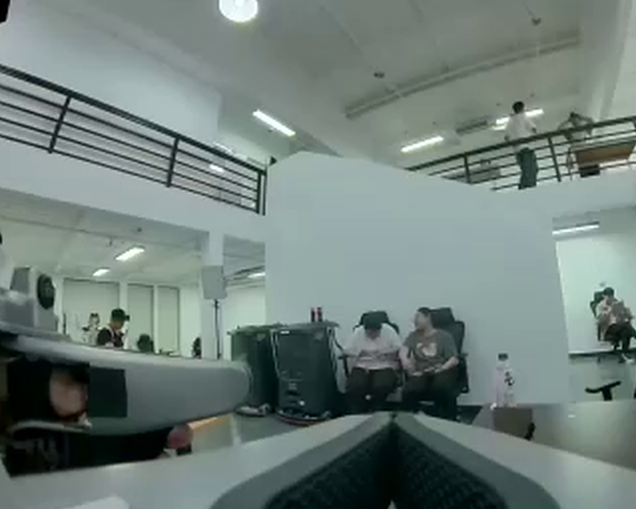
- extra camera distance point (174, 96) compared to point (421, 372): 1.98 metres
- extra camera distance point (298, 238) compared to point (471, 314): 1.56 metres
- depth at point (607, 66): 3.11 metres
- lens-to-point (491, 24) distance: 3.97 metres
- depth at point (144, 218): 3.63 metres
